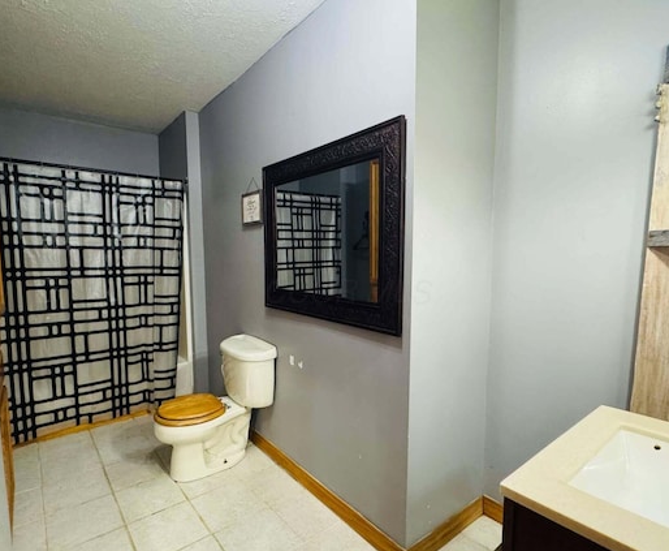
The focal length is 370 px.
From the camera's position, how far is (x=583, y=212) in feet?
4.71

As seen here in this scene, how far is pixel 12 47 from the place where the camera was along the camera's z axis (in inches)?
86.8

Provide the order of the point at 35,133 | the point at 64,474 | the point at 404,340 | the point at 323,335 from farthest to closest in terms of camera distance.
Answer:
1. the point at 35,133
2. the point at 64,474
3. the point at 323,335
4. the point at 404,340

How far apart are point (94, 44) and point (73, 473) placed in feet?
8.18

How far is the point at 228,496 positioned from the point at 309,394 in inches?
28.2

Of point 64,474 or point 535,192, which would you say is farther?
point 64,474

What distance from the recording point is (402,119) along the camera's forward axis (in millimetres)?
1412

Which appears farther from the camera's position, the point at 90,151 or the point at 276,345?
the point at 90,151

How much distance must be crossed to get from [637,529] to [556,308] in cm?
101

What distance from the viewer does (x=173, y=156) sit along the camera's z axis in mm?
3348

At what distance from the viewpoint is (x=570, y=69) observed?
4.79ft

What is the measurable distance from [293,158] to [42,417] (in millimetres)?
2576

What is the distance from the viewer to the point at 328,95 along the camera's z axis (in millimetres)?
1772

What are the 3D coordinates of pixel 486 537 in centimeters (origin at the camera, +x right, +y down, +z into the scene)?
(71, 122, 165)

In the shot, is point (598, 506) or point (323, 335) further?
point (323, 335)

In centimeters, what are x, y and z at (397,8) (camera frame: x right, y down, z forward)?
(24, -100, 143)

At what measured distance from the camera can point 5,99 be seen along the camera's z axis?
2.91 metres

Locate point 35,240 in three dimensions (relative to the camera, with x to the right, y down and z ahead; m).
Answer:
(-2.02, -0.23, 2.60)

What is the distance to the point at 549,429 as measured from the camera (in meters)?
1.55

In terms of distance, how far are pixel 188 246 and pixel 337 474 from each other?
7.11 feet

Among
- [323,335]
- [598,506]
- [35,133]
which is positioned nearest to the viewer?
[598,506]

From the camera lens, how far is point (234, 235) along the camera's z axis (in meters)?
2.65

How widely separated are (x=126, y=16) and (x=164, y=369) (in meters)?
2.33
